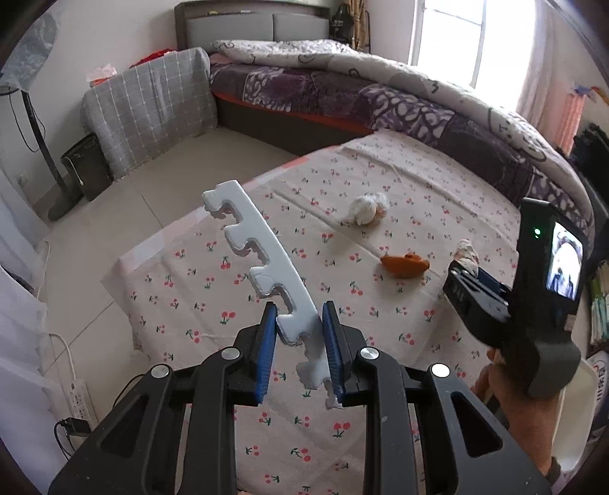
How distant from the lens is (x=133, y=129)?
0.793 meters

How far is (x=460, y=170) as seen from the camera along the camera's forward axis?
1.350ft

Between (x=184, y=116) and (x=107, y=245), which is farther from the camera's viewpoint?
(x=184, y=116)

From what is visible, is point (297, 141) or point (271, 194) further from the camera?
point (297, 141)

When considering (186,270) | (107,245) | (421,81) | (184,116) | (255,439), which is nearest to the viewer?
(255,439)

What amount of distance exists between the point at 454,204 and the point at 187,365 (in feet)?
1.459

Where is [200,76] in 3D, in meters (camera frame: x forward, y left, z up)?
(0.864, 0.504, 0.895)

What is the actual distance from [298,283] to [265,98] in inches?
36.06

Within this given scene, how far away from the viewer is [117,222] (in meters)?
0.698

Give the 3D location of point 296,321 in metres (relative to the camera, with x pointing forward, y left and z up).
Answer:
(0.112, 0.002, -0.034)

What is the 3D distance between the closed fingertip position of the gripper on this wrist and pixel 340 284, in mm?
129

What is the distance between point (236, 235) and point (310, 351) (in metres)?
0.072

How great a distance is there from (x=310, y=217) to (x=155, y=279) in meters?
0.219

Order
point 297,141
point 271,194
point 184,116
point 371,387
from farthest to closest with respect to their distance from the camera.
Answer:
point 184,116 → point 297,141 → point 271,194 → point 371,387

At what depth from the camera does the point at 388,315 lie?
22.9 cm

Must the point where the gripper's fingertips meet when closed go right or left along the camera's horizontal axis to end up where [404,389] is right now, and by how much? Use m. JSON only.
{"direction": "right", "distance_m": 0.032}

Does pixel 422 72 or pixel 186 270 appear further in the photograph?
pixel 422 72

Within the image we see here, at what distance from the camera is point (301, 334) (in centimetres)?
11.2

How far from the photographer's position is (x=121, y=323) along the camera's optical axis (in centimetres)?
46.3

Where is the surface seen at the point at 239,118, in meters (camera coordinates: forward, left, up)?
(1.005, 0.300, 0.665)

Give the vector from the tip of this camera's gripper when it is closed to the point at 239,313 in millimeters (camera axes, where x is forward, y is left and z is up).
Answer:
(99, 61, -27)

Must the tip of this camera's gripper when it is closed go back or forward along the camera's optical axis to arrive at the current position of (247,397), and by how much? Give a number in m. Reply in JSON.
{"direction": "back", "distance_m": 0.067}

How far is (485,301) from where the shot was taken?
123 mm

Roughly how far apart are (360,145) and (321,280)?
32.4 centimetres

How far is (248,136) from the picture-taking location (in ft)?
3.457

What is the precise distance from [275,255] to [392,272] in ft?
0.589

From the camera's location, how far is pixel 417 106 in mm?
481
